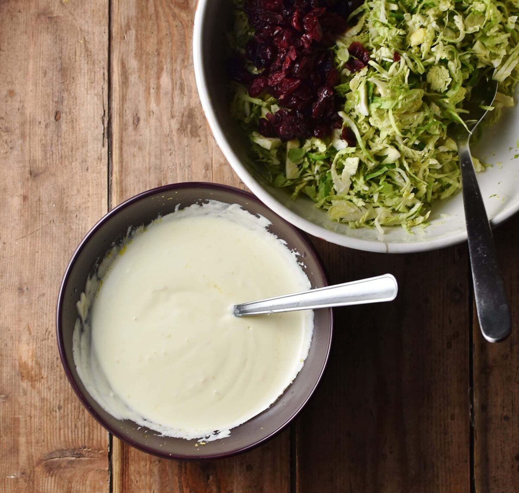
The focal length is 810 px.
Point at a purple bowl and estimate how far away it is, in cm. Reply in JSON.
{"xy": [145, 215], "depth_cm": 49.3}
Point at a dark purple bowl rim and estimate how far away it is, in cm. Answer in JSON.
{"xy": [66, 279], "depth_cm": 46.9}
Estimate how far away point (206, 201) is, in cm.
49.0
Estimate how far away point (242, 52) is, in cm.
46.2
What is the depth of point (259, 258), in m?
0.495
